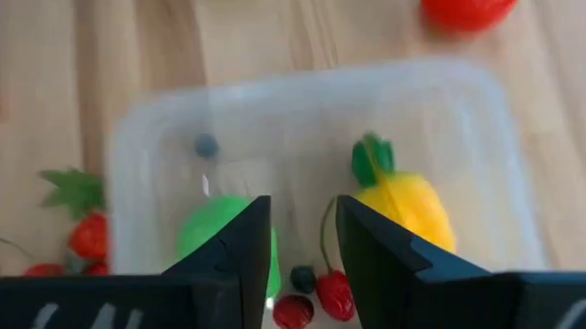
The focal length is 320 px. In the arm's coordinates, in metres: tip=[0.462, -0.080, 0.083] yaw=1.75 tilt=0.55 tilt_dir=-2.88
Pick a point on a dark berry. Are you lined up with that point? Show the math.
Dark berry: pixel (205, 145)
Where the gripper would land: (300, 212)
Error right in the picture ≈ -0.058 m
Error up in the picture ≈ 0.040 m
Picture right, in the arm's axes = (cos(yaw), sin(yaw)) = (cos(1.75), sin(1.75)) = (-0.178, 0.984)
Picture up, in the arm's axes = (-sin(yaw), cos(yaw)) = (-0.984, -0.178)
Move = error right * picture right + error up * picture up = -0.058 * (-0.178, 0.984) + 0.040 * (-0.984, -0.178) = (-0.029, -0.064) m
Goal = tip + move = (0.462, -0.080) + (-0.029, -0.064) = (0.433, -0.144) m
Distance to move = sqrt((-0.029)^2 + (-0.064)^2) = 0.070 m
Lined up (within 0.02 m)? 0.070 >= 0.02, so no
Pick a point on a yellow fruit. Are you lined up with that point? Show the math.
Yellow fruit: pixel (404, 201)
Where the gripper would land: (300, 212)
Error right in the picture ≈ 0.045 m
Error up in the picture ≈ 0.004 m
Picture right, in the arm's axes = (cos(yaw), sin(yaw)) = (cos(1.75), sin(1.75)) = (-0.178, 0.984)
Picture up, in the arm's axes = (-sin(yaw), cos(yaw)) = (-0.984, -0.178)
Move = error right * picture right + error up * picture up = 0.045 * (-0.178, 0.984) + 0.004 * (-0.984, -0.178) = (-0.012, 0.044) m
Goal = tip + move = (0.462, -0.080) + (-0.012, 0.044) = (0.450, -0.036) m
Distance to move = sqrt((-0.012)^2 + 0.044^2) = 0.046 m
Lined up (within 0.02 m)? 0.046 >= 0.02, so no
